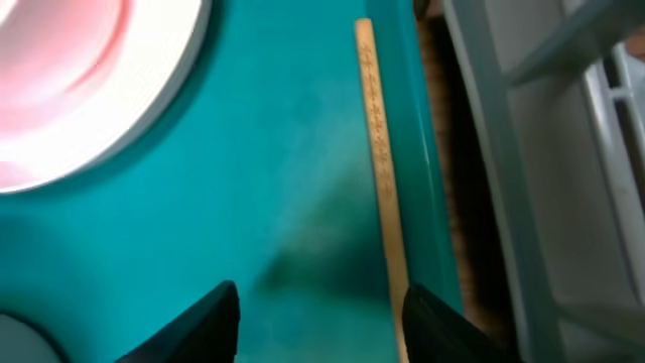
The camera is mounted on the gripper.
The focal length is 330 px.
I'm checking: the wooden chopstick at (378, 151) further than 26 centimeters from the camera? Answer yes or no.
No
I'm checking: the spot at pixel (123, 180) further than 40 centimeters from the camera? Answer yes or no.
No
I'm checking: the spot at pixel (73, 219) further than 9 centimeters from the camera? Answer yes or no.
Yes
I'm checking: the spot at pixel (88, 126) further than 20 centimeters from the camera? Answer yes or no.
No
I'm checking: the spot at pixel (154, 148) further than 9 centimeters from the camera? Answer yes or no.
Yes
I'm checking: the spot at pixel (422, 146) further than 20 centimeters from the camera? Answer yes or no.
No
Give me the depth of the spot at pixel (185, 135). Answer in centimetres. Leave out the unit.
14.7
